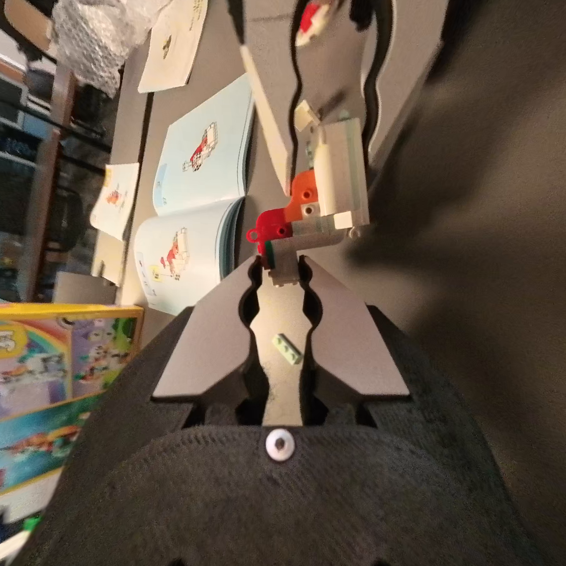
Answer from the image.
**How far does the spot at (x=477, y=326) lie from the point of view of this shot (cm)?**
Roughly 11.1 centimetres.

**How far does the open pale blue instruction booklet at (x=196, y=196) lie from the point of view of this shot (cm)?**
Roughly 26.1 centimetres.

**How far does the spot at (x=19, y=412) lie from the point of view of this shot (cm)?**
Roughly 25.0 centimetres.

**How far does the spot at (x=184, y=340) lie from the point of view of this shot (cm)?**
Roughly 7.9 centimetres.

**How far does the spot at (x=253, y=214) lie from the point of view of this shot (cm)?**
Roughly 21.0 centimetres.

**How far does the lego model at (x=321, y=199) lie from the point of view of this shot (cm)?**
Roughly 12.1 centimetres.

